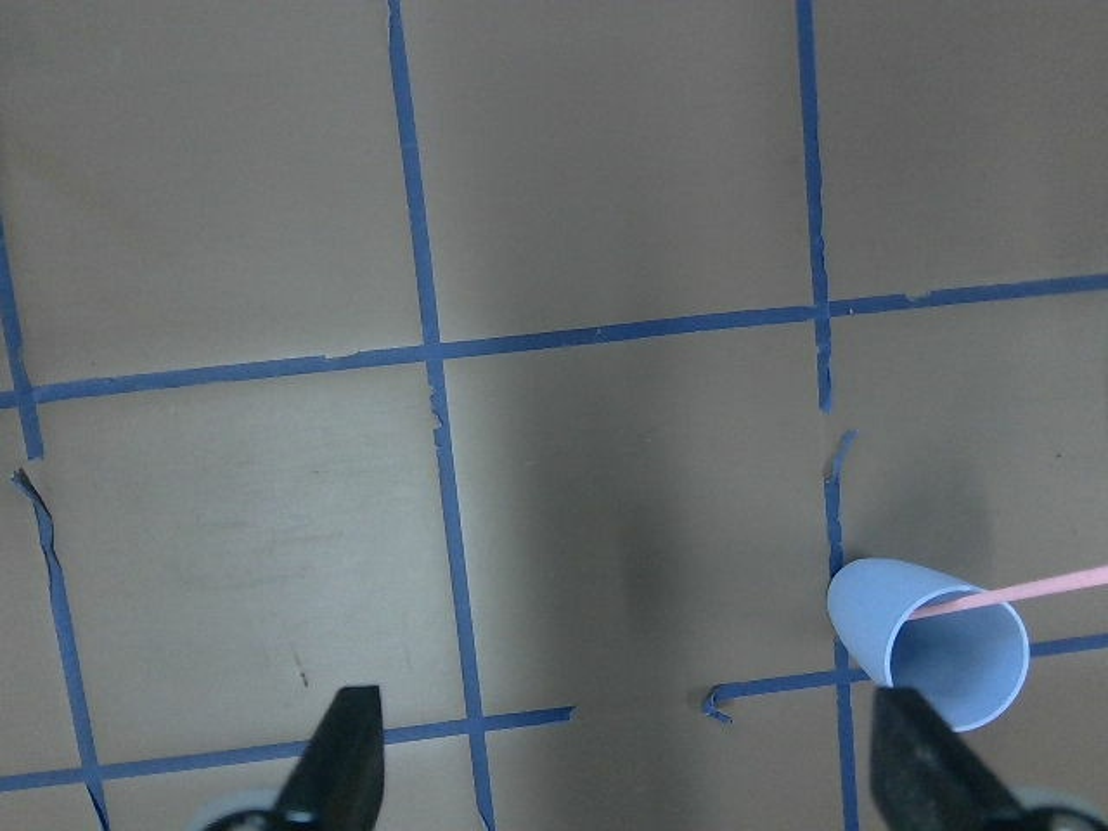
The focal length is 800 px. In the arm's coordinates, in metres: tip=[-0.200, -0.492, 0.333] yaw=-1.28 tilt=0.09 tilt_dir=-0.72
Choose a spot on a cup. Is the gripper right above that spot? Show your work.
Cup: at (963, 658)
Spot straight below the gripper: (542, 476)
Error right in the image ≈ 0.236 m
Error up in the image ≈ -0.103 m
Image right, in the arm's axes = (cos(yaw), sin(yaw)) = (cos(-1.28), sin(-1.28)) = (0.287, -0.958)
Image up, in the arm's axes = (-sin(yaw), cos(yaw)) = (0.958, 0.287)
Move = error right × image right + error up × image up = 0.236 × (0.287, -0.958) + (-0.103) × (0.958, 0.287) = (-0.031, -0.256) m
Goal = tip + move = (-0.200, -0.492) + (-0.031, -0.256) = (-0.231, -0.748) m
Distance to move = √((-0.031)² + (-0.256)²) = 0.258 m
Lined up (within 0.02 m)? 0.258 ≥ 0.02, so no
